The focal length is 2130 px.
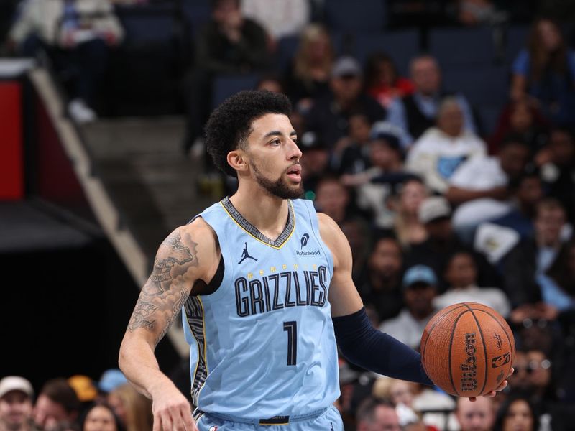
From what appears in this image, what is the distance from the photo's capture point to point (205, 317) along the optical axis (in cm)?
754

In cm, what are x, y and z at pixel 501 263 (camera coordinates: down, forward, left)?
(37, 1631, -164)

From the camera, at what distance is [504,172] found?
17734 mm

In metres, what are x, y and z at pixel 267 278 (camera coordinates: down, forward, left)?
(0.22, 7.52, 0.07)

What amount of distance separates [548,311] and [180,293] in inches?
320

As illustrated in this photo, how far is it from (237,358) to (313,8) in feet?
50.1

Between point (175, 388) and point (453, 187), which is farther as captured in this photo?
point (453, 187)

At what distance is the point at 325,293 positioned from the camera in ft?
25.5

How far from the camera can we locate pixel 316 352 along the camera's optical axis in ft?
25.0

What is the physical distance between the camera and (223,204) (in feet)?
25.9

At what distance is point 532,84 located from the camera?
19922 mm

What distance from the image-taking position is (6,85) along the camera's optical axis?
21250mm

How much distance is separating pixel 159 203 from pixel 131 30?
3.23 m

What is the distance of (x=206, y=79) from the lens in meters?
19.4

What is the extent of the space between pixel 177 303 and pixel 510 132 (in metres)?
11.2

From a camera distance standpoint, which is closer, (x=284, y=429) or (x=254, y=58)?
(x=284, y=429)

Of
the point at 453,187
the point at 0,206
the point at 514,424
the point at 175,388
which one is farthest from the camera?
the point at 0,206

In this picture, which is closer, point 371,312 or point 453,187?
point 371,312

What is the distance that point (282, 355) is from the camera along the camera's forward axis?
7.46 meters

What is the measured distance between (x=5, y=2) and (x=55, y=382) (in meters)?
10.3

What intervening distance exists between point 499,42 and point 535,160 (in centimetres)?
444

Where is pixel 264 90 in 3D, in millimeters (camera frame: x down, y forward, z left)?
(-469, 7980, 87)

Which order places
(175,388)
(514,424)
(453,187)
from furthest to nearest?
(453,187)
(514,424)
(175,388)
